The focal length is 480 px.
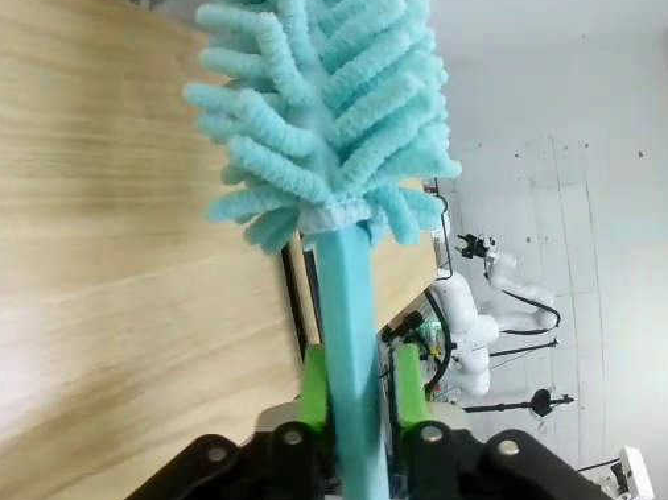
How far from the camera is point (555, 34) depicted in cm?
272.6

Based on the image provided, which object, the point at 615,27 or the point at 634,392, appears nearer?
the point at 615,27

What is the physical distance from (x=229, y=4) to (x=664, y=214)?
11.244ft

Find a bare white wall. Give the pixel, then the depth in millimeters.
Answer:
[568,74], 2881 millimeters

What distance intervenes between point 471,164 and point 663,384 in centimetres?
216.8

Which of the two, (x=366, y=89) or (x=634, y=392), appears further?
(x=634, y=392)

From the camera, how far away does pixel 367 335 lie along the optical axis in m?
0.13

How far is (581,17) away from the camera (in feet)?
7.86

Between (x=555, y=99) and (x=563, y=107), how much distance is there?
0.257 feet

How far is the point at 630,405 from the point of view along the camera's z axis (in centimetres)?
292.0

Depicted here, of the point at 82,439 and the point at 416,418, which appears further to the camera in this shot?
the point at 82,439

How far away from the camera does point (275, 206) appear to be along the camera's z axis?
120 mm

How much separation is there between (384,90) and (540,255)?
3322 mm

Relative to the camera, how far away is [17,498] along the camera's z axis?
10.5 centimetres

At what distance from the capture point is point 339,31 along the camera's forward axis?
0.376 ft

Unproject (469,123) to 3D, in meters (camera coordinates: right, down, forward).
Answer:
(0.956, -0.903, 3.235)

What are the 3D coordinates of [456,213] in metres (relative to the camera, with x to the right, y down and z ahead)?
(0.873, -0.266, 3.355)

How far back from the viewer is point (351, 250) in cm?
12.3
